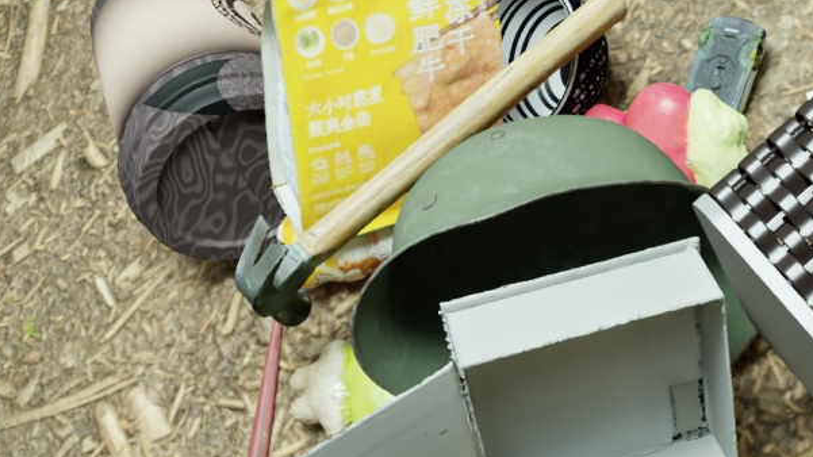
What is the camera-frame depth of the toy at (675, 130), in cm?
89.8
